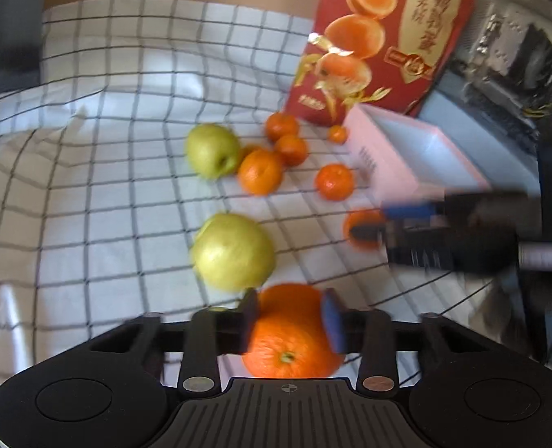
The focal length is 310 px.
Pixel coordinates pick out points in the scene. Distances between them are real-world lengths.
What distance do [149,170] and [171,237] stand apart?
9.9 centimetres

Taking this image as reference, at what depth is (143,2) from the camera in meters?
0.317

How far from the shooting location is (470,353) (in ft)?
0.208

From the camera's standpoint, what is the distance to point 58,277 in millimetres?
200

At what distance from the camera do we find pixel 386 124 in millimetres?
472

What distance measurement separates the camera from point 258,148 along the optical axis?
344mm

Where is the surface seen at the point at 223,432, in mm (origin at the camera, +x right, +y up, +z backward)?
(-10, -38, -46)

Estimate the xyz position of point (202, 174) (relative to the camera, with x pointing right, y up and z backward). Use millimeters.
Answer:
(-76, 51, -309)

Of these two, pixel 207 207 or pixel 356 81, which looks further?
pixel 356 81

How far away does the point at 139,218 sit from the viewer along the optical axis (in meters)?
0.267

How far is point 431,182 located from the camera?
1.541 feet

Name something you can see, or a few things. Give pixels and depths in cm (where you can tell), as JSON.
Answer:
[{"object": "pink open box", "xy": [414, 157], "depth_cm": 51.8}, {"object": "checked cloth", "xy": [83, 181], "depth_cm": 27.5}, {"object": "open computer case", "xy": [533, 59]}, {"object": "red orange carton", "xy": [381, 34], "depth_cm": 37.7}]

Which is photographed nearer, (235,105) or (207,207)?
(207,207)

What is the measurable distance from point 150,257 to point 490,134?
1.751 feet

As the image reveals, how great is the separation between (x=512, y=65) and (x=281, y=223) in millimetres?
472

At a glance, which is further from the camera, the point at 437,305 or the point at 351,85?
the point at 351,85

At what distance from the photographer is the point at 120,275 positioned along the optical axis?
222 mm

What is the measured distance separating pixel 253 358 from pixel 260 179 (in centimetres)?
20.7
